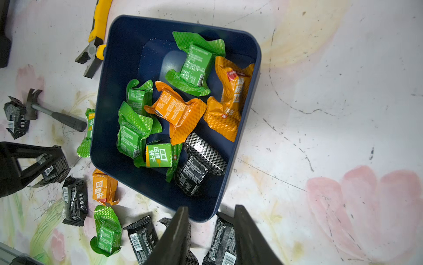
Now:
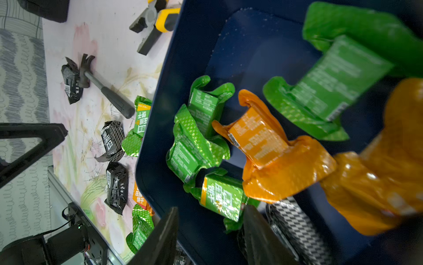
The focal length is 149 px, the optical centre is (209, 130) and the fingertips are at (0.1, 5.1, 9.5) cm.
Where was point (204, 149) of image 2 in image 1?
[141, 125]
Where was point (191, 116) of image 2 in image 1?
[129, 107]
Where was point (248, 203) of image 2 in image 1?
[176, 152]
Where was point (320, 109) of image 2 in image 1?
[193, 80]
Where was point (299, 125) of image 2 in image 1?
[188, 92]
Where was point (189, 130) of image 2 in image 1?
[129, 116]
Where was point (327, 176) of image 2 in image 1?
[204, 113]
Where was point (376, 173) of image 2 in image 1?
[219, 101]
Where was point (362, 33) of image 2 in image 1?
[197, 42]
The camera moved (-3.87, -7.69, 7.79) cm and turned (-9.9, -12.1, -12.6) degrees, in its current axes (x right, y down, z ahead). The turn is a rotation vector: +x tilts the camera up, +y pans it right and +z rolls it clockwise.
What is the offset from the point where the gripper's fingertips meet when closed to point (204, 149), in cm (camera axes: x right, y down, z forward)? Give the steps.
Same point in image 1: (141, 125)
Lens distortion: small
Corrected for the turn = (141, 125) rotated by (9.9, 12.1, 12.6) degrees = (180, 89)
Disparity in y = 89 - 149 = -60 px
Pixels from centre = 89 - 130 = -41 px
Depth = (focal length * move down - pixels from centre * move ahead) / disparity = (149 * (-7.69) - (-41) * 7.79) / (-60) = (-1145.81 - (-319.39)) / (-60) = -826.42 / (-60) = 13.8 cm
Right of the camera = (x - centre x) * depth / focal length = (204 - 209) * 13.8 / 149 = -0.5 cm
Down from the camera = (y - centre y) * depth / focal length = (149 - 130) * 13.8 / 149 = 1.8 cm
Offset = (right, down, depth) - fingertips = (-0.5, 1.8, 13.8) - (0.1, 5.1, 9.5) = (-0.6, -3.3, 4.3) cm
If I closed now, would that point be between the fingertips? no
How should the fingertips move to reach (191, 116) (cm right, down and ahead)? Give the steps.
Same point in image 1: (129, 107)
Lens distortion: small
Corrected for the turn = (129, 107) rotated by (9.9, 12.1, 12.6) degrees = (172, 69)
Disparity in y = 69 - 116 = -47 px
Pixels from centre = 69 - 130 = -61 px
Depth = (focal length * move down - pixels from centre * move ahead) / disparity = (149 * (-7.69) - (-61) * 7.79) / (-47) = (-1145.81 - (-475.19)) / (-47) = -670.62 / (-47) = 14.3 cm
Right of the camera ~ -1.7 cm
Down from the camera ~ -1.2 cm
Offset = (right, down, depth) - fingertips = (-1.7, -1.2, 14.3) - (0.1, 5.1, 9.5) = (-1.8, -6.3, 4.8) cm
If I closed now, would that point be between the fingertips? no
